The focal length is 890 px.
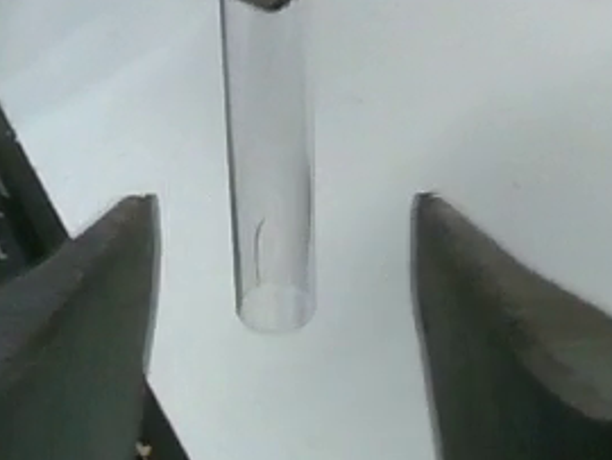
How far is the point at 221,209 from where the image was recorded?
0.395 meters

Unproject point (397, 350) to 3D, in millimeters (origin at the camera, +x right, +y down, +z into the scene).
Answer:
(35, 45, 352)

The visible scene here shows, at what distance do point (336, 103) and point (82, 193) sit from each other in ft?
0.418

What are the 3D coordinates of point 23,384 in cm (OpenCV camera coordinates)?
(-2.4, 1.3, 7.8)

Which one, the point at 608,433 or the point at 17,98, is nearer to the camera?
the point at 608,433

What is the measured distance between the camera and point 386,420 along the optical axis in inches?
13.52

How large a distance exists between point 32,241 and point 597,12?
0.911 ft

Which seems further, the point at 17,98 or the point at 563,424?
the point at 17,98

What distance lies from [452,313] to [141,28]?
36.6cm

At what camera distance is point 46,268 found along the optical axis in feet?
0.364

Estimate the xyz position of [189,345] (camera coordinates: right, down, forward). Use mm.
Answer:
(-49, 47, 376)

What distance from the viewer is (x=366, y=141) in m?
0.388

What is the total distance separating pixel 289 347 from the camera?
0.364 metres

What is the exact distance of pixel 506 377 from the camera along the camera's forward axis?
8.6 cm

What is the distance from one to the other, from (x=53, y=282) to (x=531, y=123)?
297 millimetres

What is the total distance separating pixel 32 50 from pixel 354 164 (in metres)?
0.194

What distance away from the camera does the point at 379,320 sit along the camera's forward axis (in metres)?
0.358

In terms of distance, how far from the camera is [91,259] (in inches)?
4.44

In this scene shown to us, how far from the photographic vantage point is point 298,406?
1.161 feet

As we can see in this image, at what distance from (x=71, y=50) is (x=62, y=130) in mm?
47
